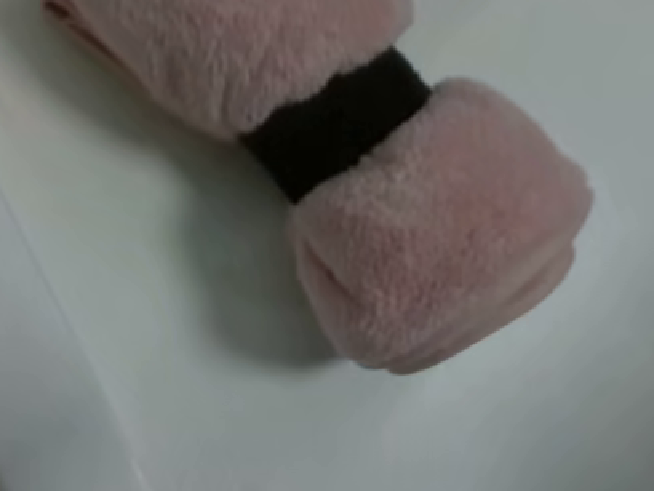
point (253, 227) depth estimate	0.308 m.
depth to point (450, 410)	0.323 m.
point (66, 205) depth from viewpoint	0.292 m.
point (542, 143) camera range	0.269 m.
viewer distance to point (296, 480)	0.306 m.
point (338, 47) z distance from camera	0.242 m.
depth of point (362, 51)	0.247 m.
